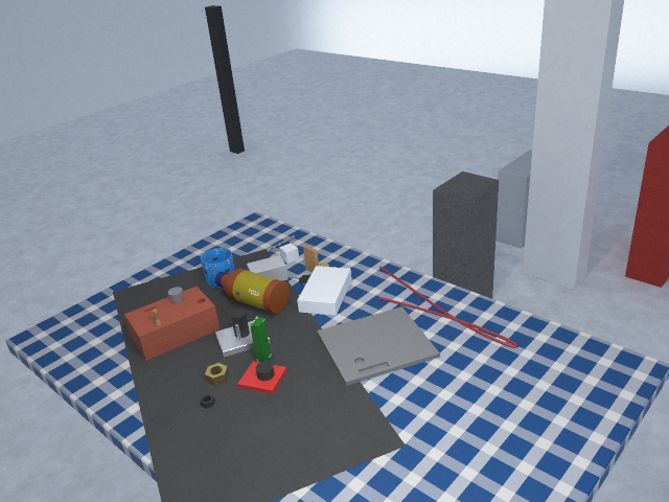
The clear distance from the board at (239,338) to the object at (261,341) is 24 millimeters.
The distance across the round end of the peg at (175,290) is 26 millimeters.
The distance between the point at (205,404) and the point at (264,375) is 99 millimeters.
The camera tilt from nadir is 60 degrees.
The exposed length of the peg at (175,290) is 20 millimeters.
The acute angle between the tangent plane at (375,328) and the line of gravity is 90 degrees.
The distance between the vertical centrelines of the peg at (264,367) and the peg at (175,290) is 238 millimeters.
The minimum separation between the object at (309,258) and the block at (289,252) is 43 millimeters.
